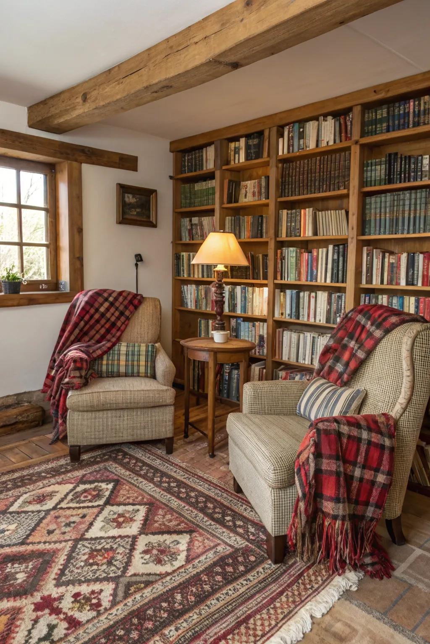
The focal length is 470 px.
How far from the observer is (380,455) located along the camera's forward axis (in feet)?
6.10

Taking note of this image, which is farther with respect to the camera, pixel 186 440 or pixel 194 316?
pixel 194 316

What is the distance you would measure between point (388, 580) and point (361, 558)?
0.12 m

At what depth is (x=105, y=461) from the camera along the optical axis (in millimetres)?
2836

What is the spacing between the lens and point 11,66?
2664mm

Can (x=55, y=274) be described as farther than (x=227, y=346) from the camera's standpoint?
Yes

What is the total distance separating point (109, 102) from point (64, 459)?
2116 millimetres

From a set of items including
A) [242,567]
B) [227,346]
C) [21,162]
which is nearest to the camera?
[242,567]

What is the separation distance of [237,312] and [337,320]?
93cm

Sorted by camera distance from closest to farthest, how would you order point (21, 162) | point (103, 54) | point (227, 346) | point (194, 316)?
point (103, 54)
point (227, 346)
point (21, 162)
point (194, 316)

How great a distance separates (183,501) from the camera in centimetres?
239

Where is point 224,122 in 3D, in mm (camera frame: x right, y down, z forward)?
(71, -1566, 3715)

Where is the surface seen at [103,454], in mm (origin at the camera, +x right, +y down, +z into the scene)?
(-697, 825, 2949)

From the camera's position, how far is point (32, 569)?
1.86m

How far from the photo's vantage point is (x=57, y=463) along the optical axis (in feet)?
9.19

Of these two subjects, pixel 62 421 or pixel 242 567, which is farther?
pixel 62 421

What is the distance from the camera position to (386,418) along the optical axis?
192 centimetres

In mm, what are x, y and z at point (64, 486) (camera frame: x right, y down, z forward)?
(-799, 875, 2516)

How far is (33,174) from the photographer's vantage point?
3.66 meters

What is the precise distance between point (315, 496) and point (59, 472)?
1.55m

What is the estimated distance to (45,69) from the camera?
2691 mm

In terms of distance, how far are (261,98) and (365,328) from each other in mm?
1810

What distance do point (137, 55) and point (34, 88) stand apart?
0.87 metres
